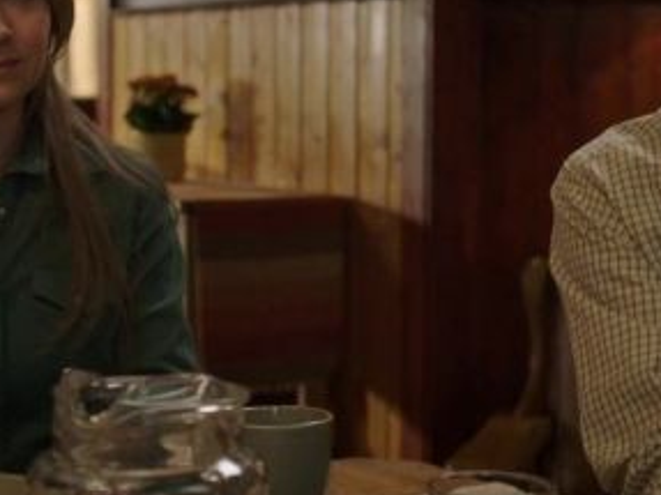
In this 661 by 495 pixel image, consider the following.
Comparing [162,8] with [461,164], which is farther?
[162,8]

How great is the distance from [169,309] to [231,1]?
3085mm

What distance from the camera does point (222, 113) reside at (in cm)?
514

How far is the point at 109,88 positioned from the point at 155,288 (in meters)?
3.77

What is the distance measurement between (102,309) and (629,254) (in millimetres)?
649

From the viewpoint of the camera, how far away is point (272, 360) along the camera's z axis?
4.39 meters

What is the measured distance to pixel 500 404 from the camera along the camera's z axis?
4.45 meters

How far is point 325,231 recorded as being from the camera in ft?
14.7

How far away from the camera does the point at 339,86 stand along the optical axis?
4.57 m

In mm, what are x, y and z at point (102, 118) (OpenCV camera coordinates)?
(-746, -424, 5841)

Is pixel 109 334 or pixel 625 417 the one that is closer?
pixel 625 417

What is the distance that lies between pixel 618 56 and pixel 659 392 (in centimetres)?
313

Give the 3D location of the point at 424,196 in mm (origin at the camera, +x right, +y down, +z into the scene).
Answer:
(228, -123, 4266)

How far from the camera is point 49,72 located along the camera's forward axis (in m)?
2.08

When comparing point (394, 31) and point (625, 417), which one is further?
point (394, 31)

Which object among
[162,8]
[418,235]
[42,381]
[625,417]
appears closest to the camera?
[625,417]

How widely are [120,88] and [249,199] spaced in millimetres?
1513

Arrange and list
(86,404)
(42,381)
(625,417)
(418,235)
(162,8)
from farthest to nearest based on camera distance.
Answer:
(162,8) > (418,235) > (42,381) > (625,417) > (86,404)

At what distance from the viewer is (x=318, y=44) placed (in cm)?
466

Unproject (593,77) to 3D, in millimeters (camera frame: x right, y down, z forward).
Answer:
(679, -441, 4535)

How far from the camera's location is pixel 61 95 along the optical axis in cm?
209

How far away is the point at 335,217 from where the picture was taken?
449 centimetres

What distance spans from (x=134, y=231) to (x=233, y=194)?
94.5 inches
